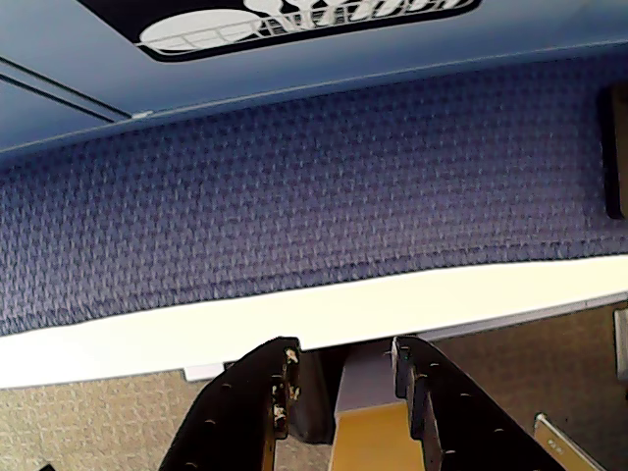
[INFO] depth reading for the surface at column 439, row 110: 416 millimeters
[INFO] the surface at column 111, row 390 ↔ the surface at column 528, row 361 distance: 852 millimeters
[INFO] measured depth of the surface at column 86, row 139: 425 millimeters
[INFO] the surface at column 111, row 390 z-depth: 1295 millimeters
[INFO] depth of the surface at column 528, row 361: 1276 millimeters
